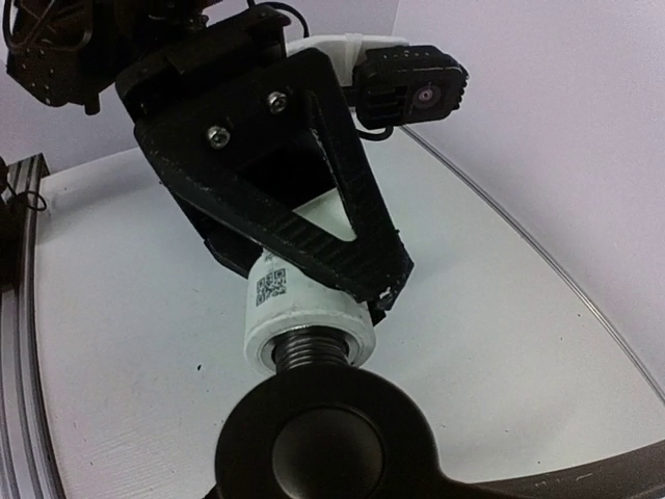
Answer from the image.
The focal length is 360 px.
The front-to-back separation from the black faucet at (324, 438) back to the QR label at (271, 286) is 2.1 inches.
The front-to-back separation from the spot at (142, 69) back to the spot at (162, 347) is 9.9 inches.
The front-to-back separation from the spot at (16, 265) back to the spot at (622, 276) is 2.5 inches.
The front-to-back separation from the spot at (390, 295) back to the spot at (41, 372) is 7.5 inches.
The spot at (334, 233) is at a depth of 4.1 inches.
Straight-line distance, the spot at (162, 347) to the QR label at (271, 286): 12.0 inches.
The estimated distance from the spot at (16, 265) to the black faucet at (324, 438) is 20.7 inches.
